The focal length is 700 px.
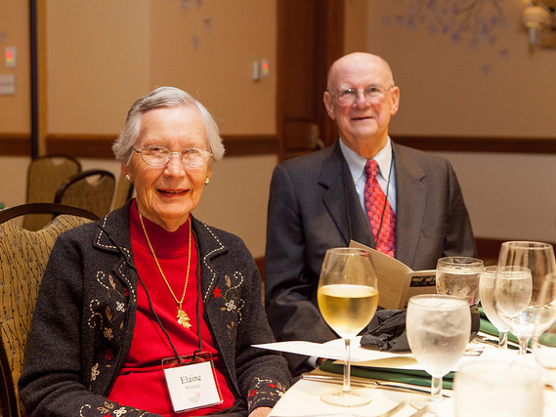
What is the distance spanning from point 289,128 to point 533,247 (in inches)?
192

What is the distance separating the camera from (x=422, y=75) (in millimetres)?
6958

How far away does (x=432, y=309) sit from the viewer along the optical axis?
95 cm

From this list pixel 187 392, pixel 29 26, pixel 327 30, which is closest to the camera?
pixel 187 392

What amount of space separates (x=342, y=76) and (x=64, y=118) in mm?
2967

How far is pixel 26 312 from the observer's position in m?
1.53

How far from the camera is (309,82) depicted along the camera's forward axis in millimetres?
6400

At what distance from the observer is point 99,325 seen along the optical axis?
1440mm

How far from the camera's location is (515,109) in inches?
259

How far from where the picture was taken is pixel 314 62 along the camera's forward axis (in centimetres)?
649

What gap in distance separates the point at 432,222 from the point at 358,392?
127 centimetres

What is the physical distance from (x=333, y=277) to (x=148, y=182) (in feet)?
1.96

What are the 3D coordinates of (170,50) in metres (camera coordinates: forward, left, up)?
(4.40, 0.68, 1.00)

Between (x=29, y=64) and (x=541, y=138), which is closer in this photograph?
(x=29, y=64)

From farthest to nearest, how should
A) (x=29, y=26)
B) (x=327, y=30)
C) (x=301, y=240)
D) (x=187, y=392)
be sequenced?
(x=327, y=30), (x=29, y=26), (x=301, y=240), (x=187, y=392)

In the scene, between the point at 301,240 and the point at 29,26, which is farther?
the point at 29,26

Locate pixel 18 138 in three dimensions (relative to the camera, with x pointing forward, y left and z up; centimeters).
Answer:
(519, 195, 53)

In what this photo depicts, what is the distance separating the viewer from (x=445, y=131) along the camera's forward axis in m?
6.93

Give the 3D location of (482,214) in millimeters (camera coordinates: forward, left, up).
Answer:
(6834, -1990, -57)

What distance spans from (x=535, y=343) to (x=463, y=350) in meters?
0.11

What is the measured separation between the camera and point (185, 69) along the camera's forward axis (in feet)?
14.8

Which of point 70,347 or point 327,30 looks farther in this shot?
point 327,30

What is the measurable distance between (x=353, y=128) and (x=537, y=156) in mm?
4717
